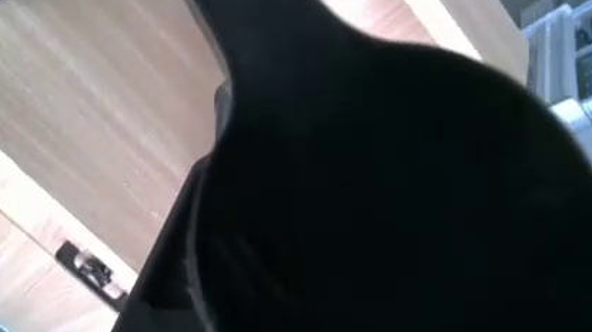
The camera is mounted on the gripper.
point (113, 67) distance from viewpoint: 514 mm.
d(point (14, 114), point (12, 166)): 51 mm.
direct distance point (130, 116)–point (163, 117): 42 mm.
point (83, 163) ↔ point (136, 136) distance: 72 mm.
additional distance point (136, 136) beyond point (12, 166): 98 mm.
